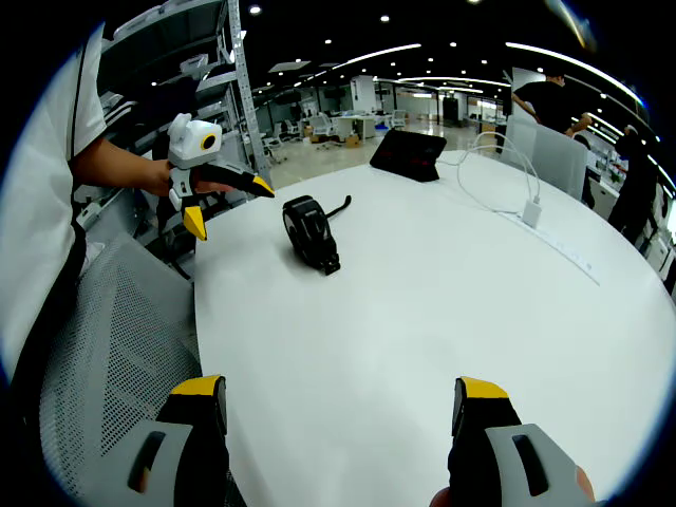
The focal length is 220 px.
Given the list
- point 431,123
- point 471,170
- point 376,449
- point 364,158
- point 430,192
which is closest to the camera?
point 376,449

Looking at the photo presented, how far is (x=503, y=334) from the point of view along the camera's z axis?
18.8 cm

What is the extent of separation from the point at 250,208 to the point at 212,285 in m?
0.27

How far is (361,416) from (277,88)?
20.472 feet

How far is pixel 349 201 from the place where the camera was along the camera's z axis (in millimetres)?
434

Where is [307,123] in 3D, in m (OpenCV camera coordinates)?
(-0.784, -3.443, 4.445)

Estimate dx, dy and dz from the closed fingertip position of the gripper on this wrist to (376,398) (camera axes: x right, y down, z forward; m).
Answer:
(0.026, 0.050, 0.042)

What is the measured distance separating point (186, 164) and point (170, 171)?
0.092 ft

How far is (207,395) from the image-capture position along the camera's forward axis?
79 mm

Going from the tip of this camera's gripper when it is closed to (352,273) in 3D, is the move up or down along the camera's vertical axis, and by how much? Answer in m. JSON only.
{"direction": "up", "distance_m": 0.056}

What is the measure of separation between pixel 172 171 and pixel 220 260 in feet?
0.59

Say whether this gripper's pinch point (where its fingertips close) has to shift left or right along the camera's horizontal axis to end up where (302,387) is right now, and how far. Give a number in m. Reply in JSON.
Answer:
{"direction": "left", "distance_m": 0.039}

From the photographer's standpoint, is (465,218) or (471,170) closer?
(465,218)

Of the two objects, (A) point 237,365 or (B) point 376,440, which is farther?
(A) point 237,365

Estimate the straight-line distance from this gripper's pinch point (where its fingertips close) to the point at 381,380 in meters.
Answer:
0.07

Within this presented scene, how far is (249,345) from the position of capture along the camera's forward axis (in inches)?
8.69

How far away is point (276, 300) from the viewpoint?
0.27 meters

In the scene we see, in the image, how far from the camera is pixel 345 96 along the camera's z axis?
177.77 inches

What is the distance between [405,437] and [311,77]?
6360 millimetres

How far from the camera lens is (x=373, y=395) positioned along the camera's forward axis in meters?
0.17

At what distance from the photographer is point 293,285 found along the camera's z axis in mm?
285

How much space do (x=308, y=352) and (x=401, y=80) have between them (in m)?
6.29

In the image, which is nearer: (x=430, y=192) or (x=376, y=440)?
(x=376, y=440)

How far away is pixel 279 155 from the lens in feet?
12.91

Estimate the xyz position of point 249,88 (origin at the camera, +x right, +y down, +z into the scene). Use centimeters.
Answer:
(-39.9, -78.9, 67.8)

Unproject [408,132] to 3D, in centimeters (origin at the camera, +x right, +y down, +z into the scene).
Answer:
(19.6, -39.7, 54.4)

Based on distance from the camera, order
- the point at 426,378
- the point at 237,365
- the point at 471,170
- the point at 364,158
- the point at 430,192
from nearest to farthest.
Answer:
the point at 426,378 < the point at 237,365 < the point at 430,192 < the point at 471,170 < the point at 364,158
